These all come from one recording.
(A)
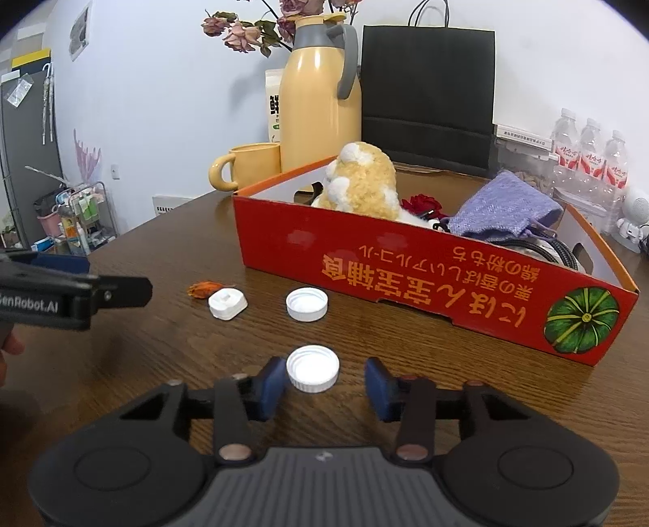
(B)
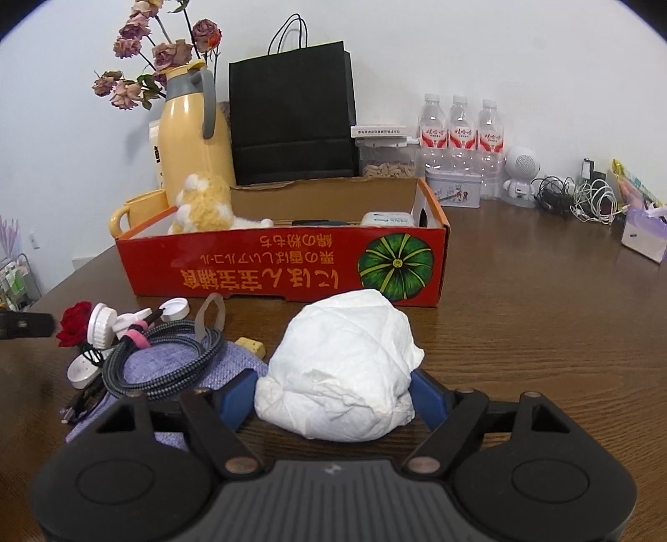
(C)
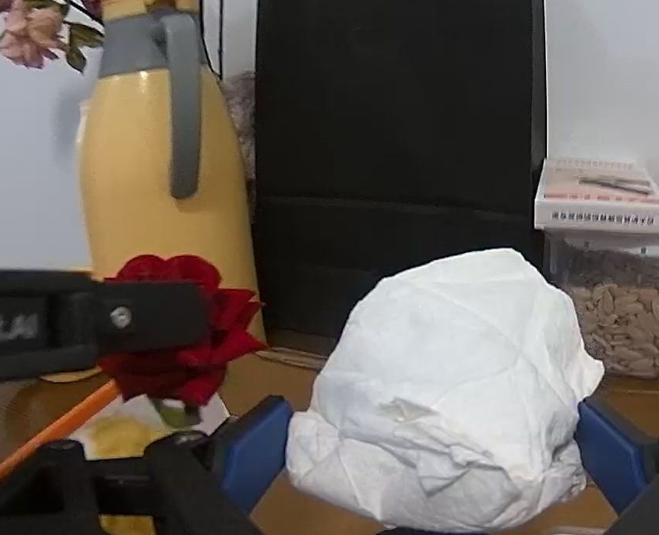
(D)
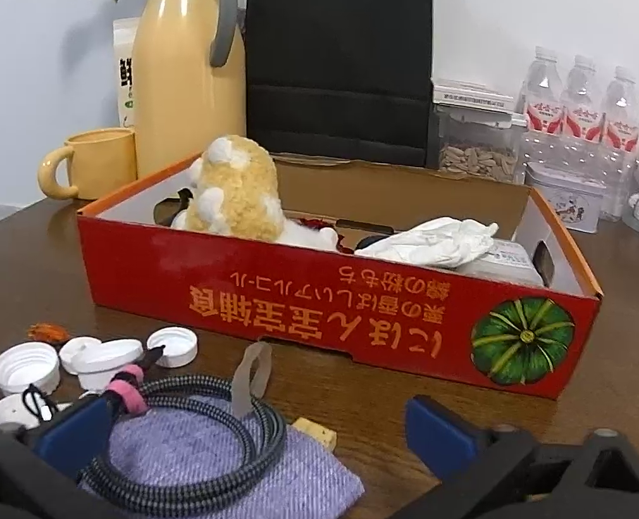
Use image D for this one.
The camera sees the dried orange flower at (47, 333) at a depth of 264 millimetres.
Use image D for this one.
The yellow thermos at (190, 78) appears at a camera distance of 485 millimetres.
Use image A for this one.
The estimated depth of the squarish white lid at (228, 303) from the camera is 219 millimetres.
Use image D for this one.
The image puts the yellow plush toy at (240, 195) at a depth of 277 millimetres.
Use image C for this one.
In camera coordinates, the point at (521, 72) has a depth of 392 millimetres.
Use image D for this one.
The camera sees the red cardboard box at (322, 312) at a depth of 266 millimetres.
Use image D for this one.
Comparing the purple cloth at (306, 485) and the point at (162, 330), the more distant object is the point at (162, 330).
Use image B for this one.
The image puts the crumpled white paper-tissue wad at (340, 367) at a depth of 120 millimetres.
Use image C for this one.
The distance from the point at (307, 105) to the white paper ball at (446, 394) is 416 millimetres.
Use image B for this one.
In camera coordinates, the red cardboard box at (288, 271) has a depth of 255 millimetres.
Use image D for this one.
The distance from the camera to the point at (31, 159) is 910 millimetres.
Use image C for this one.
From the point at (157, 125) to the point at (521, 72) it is 268 millimetres.
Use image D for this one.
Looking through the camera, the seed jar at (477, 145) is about 560 millimetres away.
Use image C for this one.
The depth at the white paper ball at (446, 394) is 116 millimetres.
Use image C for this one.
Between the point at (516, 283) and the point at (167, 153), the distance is 320 millimetres.
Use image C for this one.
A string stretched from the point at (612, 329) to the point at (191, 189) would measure 333 millimetres.
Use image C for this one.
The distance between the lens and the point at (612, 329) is 408 millimetres.
